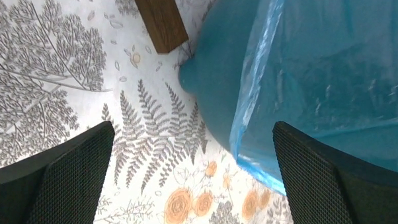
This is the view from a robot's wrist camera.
### How far apart sideways are the gripper tips and the wooden block seen at x=159, y=13, and in what direction? Give it in cm.
3.0 cm to the left.

### distance from fingertips to the trash bin seen at x=214, y=78? Give it in cm.
Around 10.0 cm.

### Is the wooden block seen at x=159, y=13 still farther away than 6.4 cm along the line the tool tip is pointing?
Yes.

